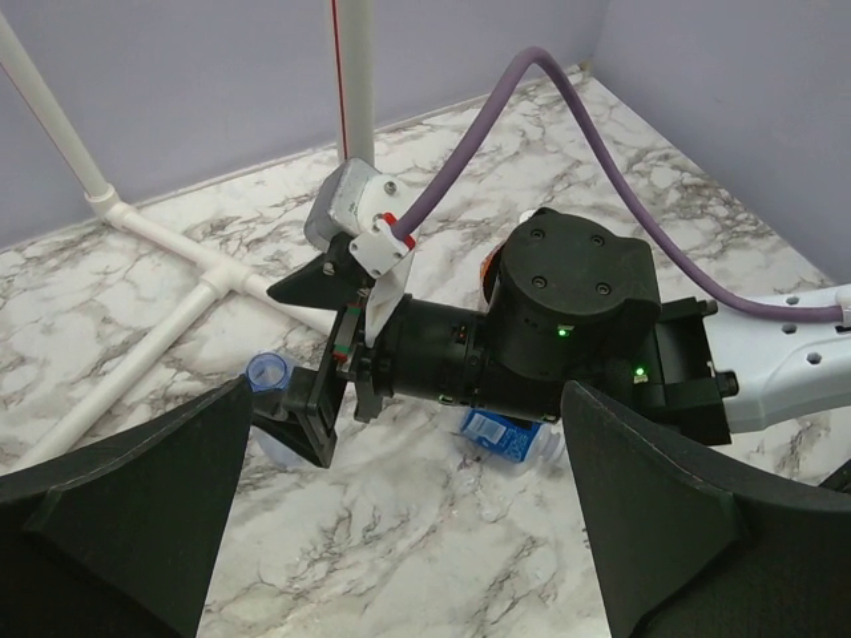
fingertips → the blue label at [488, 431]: 37 cm
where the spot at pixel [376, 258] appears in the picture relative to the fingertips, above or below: above
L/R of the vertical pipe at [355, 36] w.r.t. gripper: left
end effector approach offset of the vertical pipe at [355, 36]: 21 cm
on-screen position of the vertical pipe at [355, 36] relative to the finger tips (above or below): above
